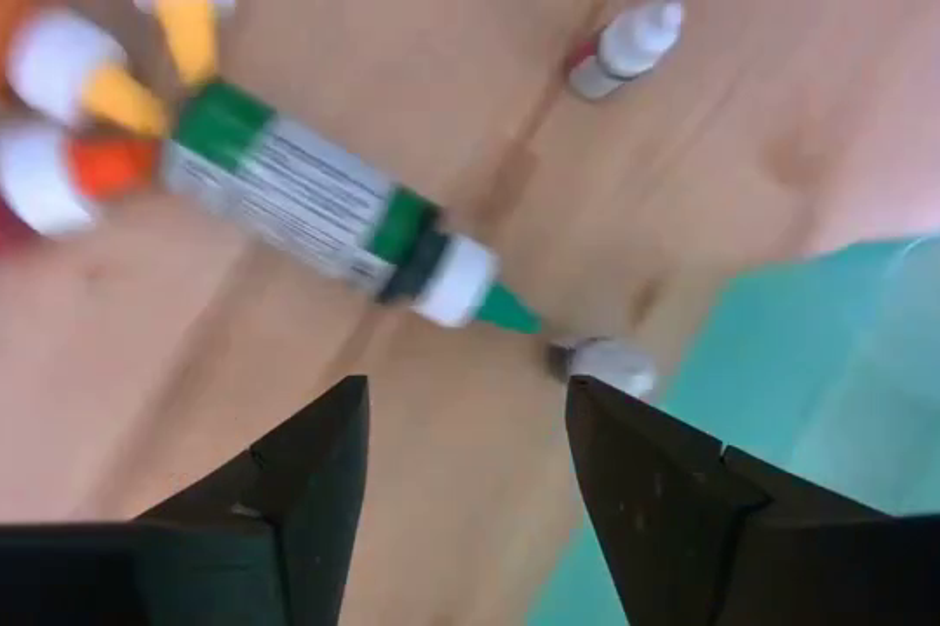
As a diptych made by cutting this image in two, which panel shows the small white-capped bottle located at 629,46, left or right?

Right

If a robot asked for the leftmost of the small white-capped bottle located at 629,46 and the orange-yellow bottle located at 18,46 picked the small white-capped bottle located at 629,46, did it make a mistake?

Yes

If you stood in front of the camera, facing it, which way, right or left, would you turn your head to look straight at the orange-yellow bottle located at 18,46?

Right

